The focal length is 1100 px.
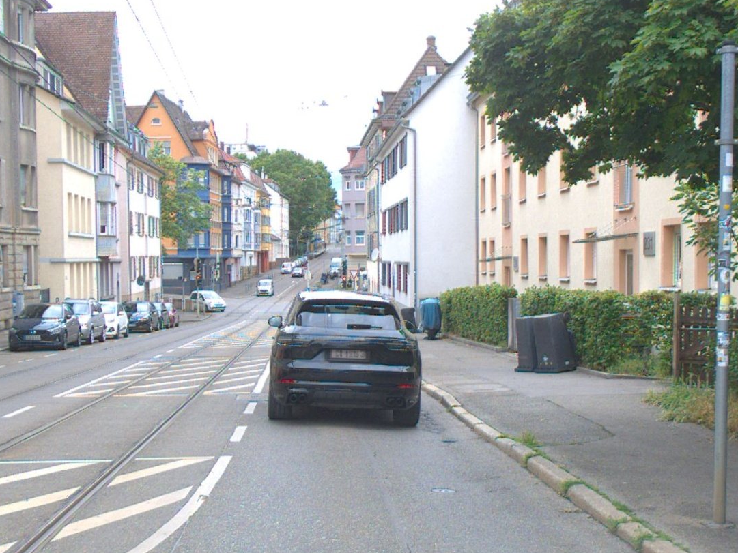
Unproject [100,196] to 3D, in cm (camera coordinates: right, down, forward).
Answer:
(-1512, -427, 6191)

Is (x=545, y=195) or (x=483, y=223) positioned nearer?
(x=545, y=195)

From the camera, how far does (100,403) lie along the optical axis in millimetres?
16320

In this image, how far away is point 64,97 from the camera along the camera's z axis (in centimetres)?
5257

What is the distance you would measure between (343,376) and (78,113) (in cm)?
4532

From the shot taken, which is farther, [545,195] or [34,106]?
[34,106]

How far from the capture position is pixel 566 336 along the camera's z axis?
20.4 meters

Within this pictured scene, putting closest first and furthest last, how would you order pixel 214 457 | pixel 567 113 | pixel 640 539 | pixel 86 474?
pixel 640 539 → pixel 86 474 → pixel 214 457 → pixel 567 113

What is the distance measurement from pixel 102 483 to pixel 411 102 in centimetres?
5223

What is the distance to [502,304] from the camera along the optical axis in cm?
2886

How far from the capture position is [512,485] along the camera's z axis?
31.0ft

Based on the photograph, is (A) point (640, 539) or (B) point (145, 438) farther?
(B) point (145, 438)

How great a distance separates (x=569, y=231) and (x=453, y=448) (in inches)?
896

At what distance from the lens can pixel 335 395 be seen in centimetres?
1312

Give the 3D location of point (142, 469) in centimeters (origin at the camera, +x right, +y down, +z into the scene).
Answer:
(-204, 166, 984)

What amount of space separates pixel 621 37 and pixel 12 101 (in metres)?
39.7

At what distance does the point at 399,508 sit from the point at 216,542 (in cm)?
175

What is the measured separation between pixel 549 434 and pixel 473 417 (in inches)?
96.5

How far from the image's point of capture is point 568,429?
474 inches

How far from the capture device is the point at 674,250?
24.2 m

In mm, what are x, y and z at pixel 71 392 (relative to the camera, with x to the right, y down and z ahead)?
(-4915, 1825, 18063)

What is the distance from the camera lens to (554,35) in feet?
32.7

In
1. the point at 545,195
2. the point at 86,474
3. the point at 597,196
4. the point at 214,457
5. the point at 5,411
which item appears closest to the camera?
the point at 86,474
